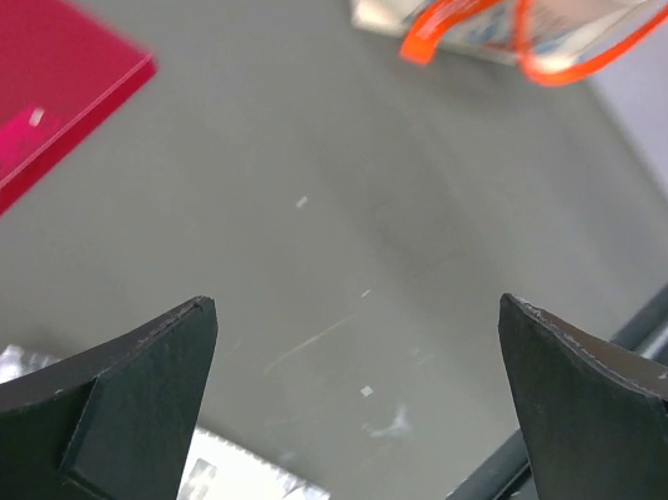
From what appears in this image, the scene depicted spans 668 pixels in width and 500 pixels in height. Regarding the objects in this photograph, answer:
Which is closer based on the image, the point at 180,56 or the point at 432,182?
the point at 180,56

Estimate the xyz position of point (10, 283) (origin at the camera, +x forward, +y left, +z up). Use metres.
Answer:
(0.368, 0.240, -0.025)

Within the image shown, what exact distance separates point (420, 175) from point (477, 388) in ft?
0.76

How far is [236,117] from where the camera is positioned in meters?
0.48

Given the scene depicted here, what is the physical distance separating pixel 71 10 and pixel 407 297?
0.41m

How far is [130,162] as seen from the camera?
428 millimetres

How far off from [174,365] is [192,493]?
284 millimetres

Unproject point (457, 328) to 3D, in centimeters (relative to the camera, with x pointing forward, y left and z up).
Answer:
(48.8, -12.5, -7.9)

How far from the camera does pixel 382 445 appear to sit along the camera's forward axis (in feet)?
1.40

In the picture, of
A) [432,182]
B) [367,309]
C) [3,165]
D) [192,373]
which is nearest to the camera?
[192,373]

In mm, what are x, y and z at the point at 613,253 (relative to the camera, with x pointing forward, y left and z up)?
(601, -355, -5)

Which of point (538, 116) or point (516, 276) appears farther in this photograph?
point (538, 116)

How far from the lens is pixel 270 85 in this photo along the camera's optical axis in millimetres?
502

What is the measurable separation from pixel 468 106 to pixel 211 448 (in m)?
0.47

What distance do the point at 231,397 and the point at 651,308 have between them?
522 millimetres

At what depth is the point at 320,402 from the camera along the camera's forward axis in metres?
0.42

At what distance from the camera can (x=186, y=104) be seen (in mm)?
464

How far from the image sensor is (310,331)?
17.15 inches

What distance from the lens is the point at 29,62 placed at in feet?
1.35

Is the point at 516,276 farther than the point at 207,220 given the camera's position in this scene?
Yes

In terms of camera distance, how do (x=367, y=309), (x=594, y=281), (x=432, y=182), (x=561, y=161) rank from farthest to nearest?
(x=561, y=161) → (x=594, y=281) → (x=432, y=182) → (x=367, y=309)

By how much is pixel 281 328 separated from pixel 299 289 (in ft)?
0.13

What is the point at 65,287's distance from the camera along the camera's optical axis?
38.0 cm
